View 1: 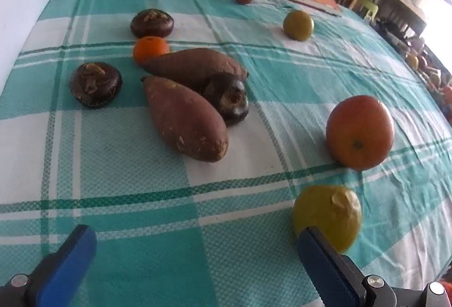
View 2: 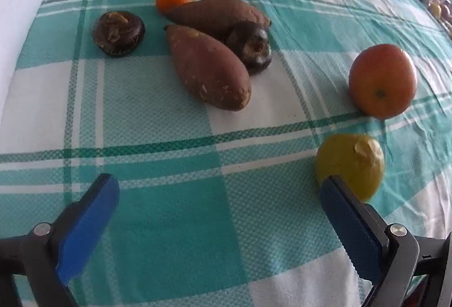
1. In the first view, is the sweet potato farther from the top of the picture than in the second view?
Yes
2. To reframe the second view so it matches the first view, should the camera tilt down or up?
Up
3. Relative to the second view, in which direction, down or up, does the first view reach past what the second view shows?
Up
